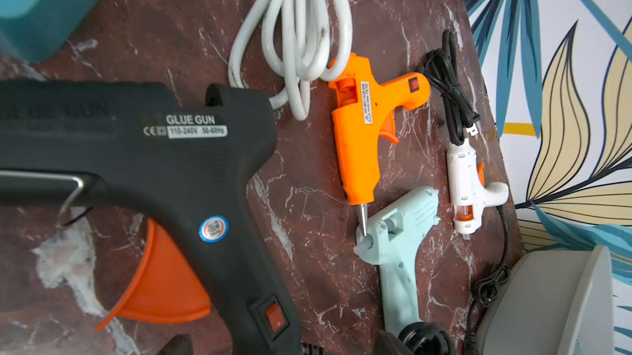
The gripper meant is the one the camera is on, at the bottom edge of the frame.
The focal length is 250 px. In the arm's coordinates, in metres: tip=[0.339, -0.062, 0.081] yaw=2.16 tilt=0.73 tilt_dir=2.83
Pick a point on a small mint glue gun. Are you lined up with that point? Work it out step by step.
Small mint glue gun: pixel (399, 227)
Going straight down, the gripper lands at: (261, 324)
Error right in the image ≈ 0.146 m
Error up in the image ≈ 0.026 m
Image right, in the arm's axes = (cos(yaw), sin(yaw)) = (cos(2.16), sin(2.16)) = (-0.556, 0.831)
Image up, in the arm's axes = (-sin(yaw), cos(yaw)) = (-0.831, -0.556)
Move = error right × image right + error up × image up = 0.146 × (-0.556, 0.831) + 0.026 × (-0.831, -0.556) = (-0.103, 0.107) m
Target = tip + move = (0.339, -0.062) + (-0.103, 0.107) = (0.236, 0.045) m
Length of the move = √((-0.103)² + 0.107²) = 0.149 m
Lined up (within 0.02 m)? 0.149 ≥ 0.02, so no
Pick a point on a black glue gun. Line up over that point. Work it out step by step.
Black glue gun: pixel (31, 142)
Going straight down, the gripper lands at: (261, 324)
Error right in the image ≈ -0.073 m
Error up in the image ≈ 0.069 m
Image right, in the arm's axes = (cos(yaw), sin(yaw)) = (cos(2.16), sin(2.16)) = (-0.556, 0.831)
Image up, in the arm's axes = (-sin(yaw), cos(yaw)) = (-0.831, -0.556)
Move = error right × image right + error up × image up = -0.073 × (-0.556, 0.831) + 0.069 × (-0.831, -0.556) = (-0.017, -0.099) m
Target = tip + move = (0.339, -0.062) + (-0.017, -0.099) = (0.322, -0.161) m
Length of the move = √((-0.017)² + (-0.099)²) = 0.100 m
Lined up before the move (within 0.02 m)? 0.100 ≥ 0.02, so no
